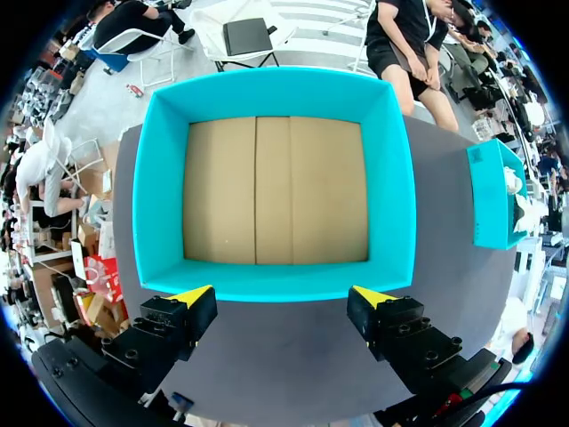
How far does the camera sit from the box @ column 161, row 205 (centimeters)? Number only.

25.8

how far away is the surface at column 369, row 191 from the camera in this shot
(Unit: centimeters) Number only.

32.5

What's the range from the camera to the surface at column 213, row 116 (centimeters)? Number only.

31.1

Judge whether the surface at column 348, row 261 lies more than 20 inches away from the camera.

no

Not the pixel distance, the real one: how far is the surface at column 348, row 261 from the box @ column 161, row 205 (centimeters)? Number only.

34.3

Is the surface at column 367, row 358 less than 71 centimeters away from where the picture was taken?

yes

